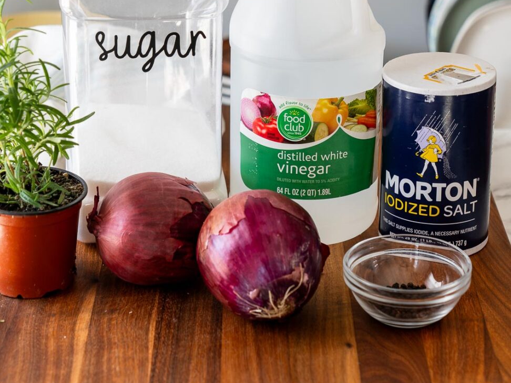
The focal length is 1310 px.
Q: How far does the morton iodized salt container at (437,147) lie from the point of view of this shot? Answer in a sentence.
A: Along the camera's viewing axis, the morton iodized salt container at (437,147) is 0.954 m out.
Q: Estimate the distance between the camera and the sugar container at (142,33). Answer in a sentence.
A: Seen from the camera, the sugar container at (142,33) lies at a depth of 0.973 m.
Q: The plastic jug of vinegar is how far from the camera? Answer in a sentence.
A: The picture puts the plastic jug of vinegar at a depth of 0.985 m.
